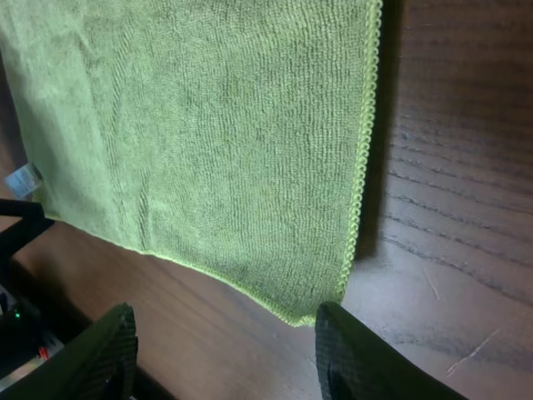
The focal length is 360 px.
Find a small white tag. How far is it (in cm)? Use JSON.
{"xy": [22, 181], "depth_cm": 31.1}
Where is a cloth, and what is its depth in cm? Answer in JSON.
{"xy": [195, 100], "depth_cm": 18.3}
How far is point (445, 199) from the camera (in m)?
0.127
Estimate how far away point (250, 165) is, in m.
0.174
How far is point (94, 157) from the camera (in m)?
0.254
